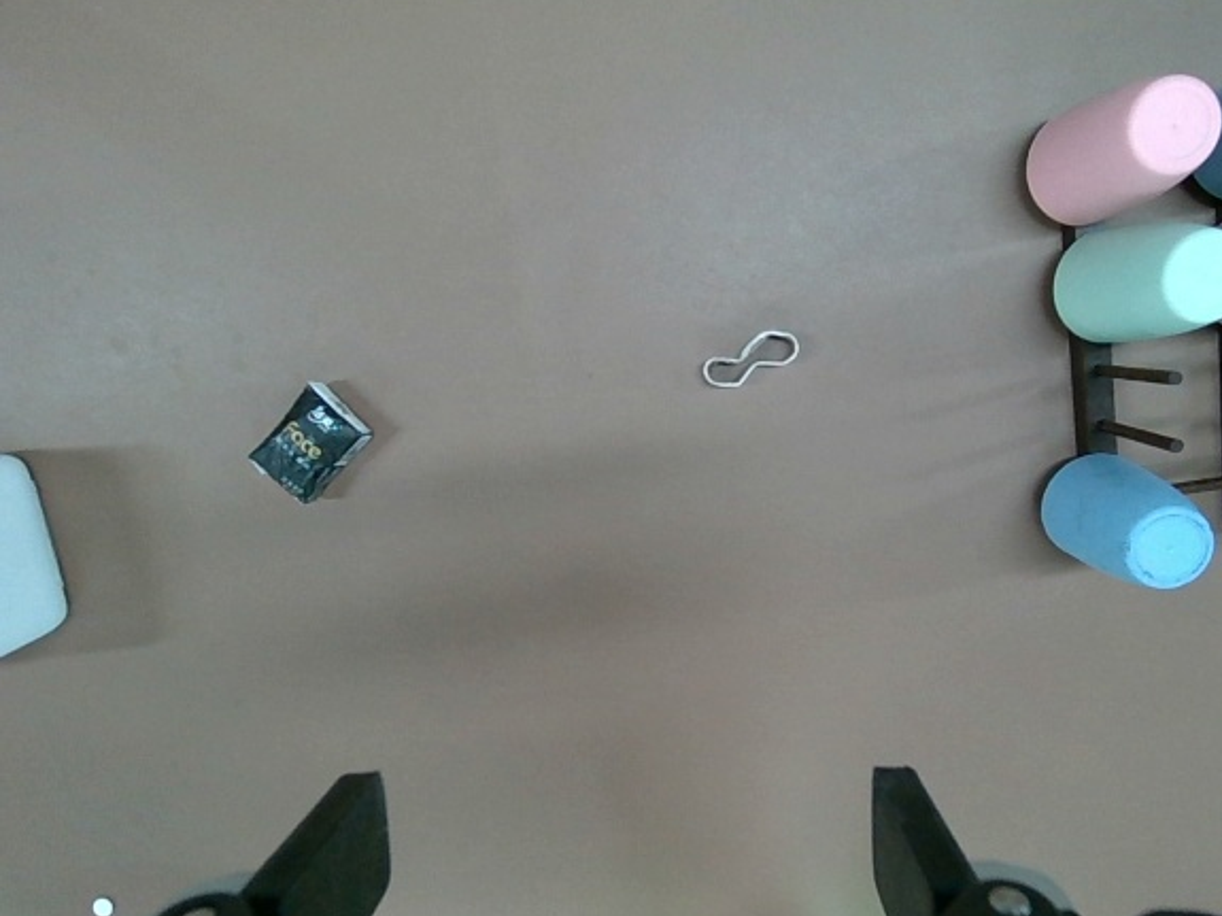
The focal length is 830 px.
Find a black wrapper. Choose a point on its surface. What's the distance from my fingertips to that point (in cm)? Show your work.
Where the fingertips would meet: at (630, 783), depth ≈ 16.4 cm
Black wrapper: at (311, 440), depth ≈ 57.7 cm
Forward = object depth − fingertip depth = 57.7 − 16.4 = 41.3 cm
Right of the fingertips ≈ -25.2 cm
Down from the fingertips ≈ -9.0 cm
Straight-line distance = √(forward² + right² + down²) = √(41.3² + (-25.2)² + (-9.0)²) = 49.2 cm
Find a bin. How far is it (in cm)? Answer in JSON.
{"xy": [26, 555], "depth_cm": 59.1}
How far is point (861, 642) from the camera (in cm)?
62.7
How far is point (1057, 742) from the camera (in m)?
0.64
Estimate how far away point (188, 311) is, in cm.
58.7
